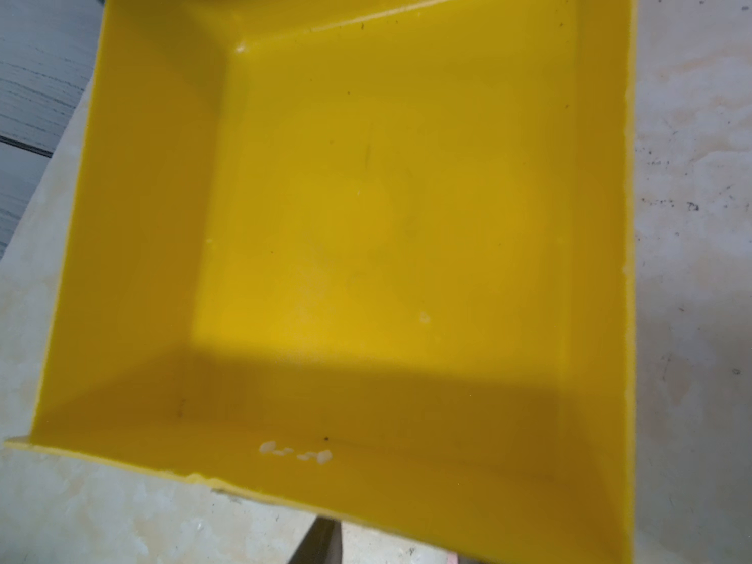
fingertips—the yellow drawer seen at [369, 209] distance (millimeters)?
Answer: Close to 111 millimeters.
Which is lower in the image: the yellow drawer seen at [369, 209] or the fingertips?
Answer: In the image, the fingertips appear lower than the yellow drawer seen at [369, 209].
